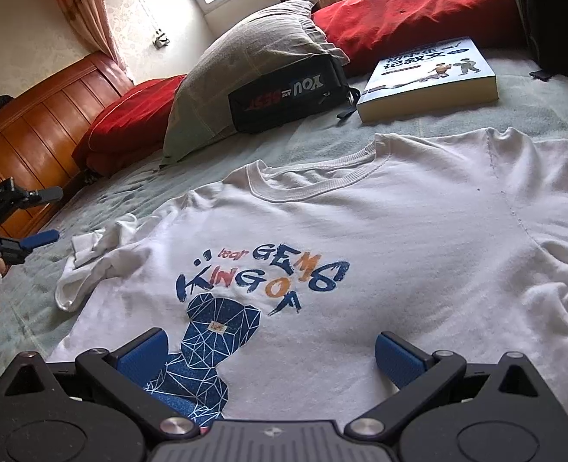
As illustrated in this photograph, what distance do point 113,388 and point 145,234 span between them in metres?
0.34

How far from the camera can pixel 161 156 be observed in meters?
0.76

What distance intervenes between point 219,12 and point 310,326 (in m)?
2.70

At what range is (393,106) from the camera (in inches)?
13.98

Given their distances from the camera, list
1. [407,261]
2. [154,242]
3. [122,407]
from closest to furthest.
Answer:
[122,407]
[407,261]
[154,242]

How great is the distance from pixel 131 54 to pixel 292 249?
2007 mm

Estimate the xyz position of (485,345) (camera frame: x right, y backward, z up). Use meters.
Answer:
(0.086, -0.112, -0.046)

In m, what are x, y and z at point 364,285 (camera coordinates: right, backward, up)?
(0.045, -0.174, -0.030)

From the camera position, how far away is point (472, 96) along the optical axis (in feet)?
0.98

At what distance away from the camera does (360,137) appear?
13.67 inches

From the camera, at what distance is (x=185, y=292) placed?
24.3cm

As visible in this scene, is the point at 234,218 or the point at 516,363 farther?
the point at 234,218

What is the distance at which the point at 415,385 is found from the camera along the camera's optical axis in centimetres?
6.8

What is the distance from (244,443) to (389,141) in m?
0.28

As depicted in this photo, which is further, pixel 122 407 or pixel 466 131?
pixel 466 131

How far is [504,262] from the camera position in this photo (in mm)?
136

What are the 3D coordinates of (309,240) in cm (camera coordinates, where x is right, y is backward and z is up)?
(1.8, -22.8, -0.7)

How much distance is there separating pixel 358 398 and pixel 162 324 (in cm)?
16.2

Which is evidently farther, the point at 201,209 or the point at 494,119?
the point at 201,209

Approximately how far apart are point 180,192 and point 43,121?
1150 mm

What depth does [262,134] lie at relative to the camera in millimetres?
520

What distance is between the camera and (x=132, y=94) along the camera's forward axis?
41.85 inches

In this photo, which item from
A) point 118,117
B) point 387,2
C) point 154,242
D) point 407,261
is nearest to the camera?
point 407,261
